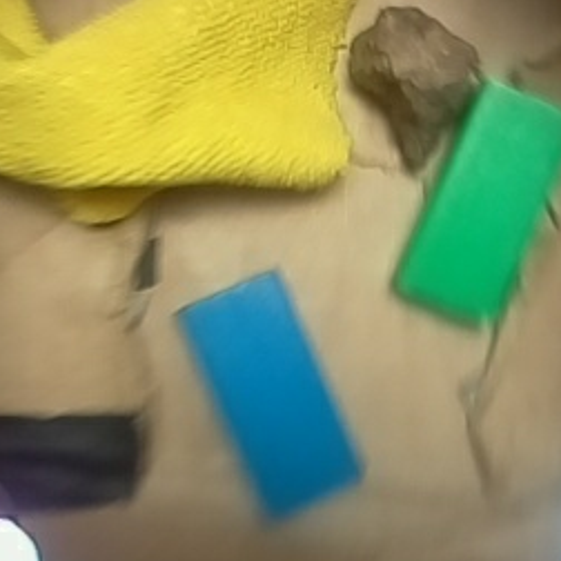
required jaw opening for the green block at column 461, row 263 - 2.9 cm
width of the blue block at column 248, row 341 - 2.9 cm
est. length of the green block at column 461, row 263 - 6.1 cm
